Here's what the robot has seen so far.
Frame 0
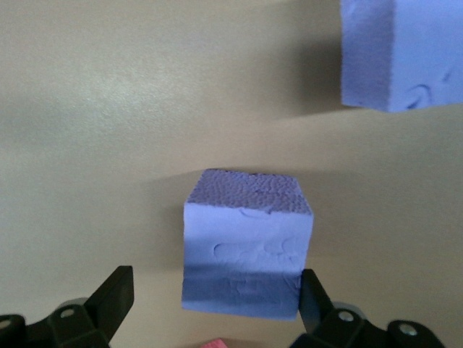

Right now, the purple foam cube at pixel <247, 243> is 5 centimeters from the gripper tips.
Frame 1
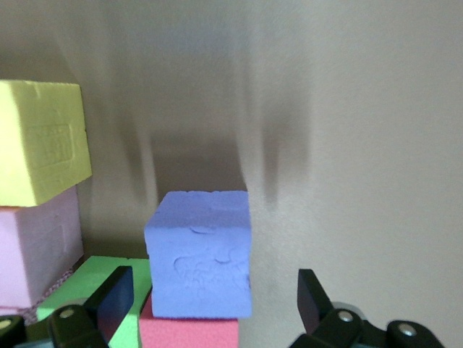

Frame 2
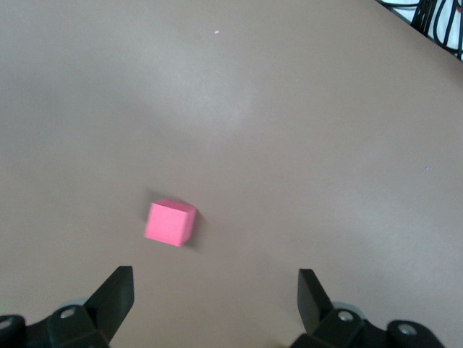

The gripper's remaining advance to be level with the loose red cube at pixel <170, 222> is 29 centimeters.
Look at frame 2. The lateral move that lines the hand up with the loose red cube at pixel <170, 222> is 9 centimeters left.
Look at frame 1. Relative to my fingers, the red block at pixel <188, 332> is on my left.
